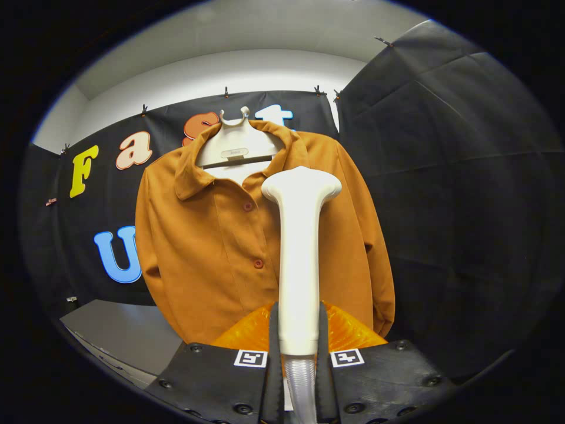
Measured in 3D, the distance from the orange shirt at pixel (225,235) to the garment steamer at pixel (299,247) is 18.6 cm.
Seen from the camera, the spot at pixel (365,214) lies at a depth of 33.6 cm.
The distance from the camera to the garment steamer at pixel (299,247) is 14.0 cm.
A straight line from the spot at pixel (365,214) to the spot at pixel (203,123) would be 95.7 cm long.
